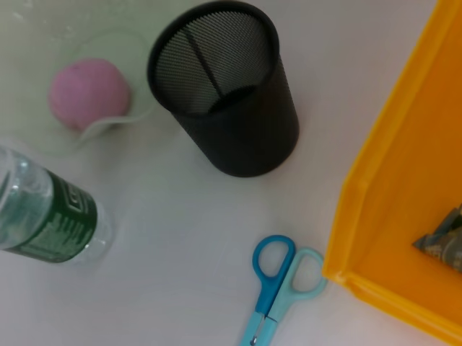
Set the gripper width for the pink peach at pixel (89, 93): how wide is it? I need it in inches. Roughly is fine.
The pink peach at pixel (89, 93): about 3 in.
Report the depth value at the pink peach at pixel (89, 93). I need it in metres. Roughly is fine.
0.35 m from the camera.
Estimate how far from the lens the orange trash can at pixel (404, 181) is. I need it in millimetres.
I'd say 299 mm.
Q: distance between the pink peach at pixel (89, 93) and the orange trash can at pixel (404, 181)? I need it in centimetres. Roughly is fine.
25 cm or so.
